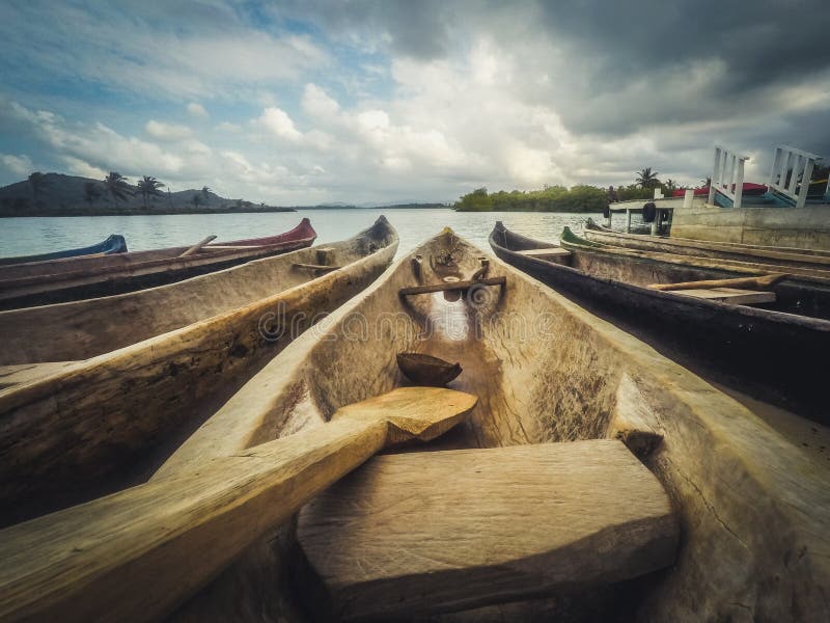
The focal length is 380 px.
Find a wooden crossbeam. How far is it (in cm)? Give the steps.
Location: (451, 286)
Edge pixels: (397, 292), (506, 279)
Size in pixels = √((506 − 397)² + (292 − 279)²) = 110 px
True size ≈ 51.9 cm
Depth = focal length × true size / size in pixels = 380 × 51.9 / 110 = 179.3 cm
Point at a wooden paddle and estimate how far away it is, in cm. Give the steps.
Location: (724, 282)
Edge pixels: (648, 287), (789, 275)
Size in pixels = √((789 − 648)² + (287 − 275)²) = 142 px
True size ≈ 57.1 cm
Depth = focal length × true size / size in pixels = 380 × 57.1 / 142 = 152.8 cm
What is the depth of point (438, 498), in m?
0.619
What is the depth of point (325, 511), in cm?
61.3
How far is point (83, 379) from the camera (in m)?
0.752
